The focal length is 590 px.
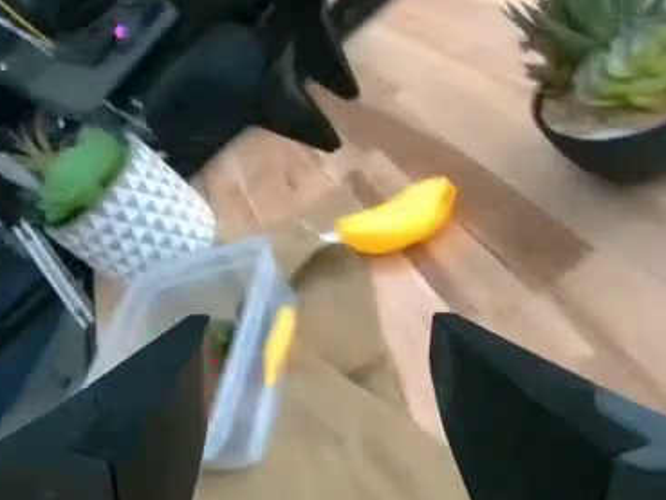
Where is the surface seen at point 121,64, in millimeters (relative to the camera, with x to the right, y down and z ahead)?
(-390, -343, 1037)

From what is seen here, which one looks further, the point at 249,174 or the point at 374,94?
the point at 249,174

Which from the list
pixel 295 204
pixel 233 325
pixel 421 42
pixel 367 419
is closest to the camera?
pixel 367 419

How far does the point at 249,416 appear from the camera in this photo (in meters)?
0.387

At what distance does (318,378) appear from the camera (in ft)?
1.307

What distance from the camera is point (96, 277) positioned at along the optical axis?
2.342 feet

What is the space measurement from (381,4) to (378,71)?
0.140 metres

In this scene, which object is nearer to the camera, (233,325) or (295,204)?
(233,325)

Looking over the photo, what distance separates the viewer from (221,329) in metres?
0.463

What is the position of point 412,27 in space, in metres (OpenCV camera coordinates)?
(0.084, -0.239, 0.636)

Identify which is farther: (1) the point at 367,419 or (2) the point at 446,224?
(2) the point at 446,224

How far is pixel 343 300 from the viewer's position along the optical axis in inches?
17.46

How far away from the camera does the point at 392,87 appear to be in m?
0.586

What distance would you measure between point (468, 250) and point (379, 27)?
1.212 ft

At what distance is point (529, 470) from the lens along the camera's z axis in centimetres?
7.6

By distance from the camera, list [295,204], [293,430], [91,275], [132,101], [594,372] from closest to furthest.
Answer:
[594,372], [293,430], [295,204], [91,275], [132,101]

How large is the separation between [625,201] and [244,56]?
0.246 metres

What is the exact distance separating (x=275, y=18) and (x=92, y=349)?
47.3cm

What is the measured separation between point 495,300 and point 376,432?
110mm

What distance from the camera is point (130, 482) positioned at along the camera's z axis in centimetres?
6.3

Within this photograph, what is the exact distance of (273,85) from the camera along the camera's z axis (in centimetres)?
27.4

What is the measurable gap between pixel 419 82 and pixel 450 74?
3.2 cm

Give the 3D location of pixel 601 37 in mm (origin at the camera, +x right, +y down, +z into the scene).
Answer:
(148, -119, 338)
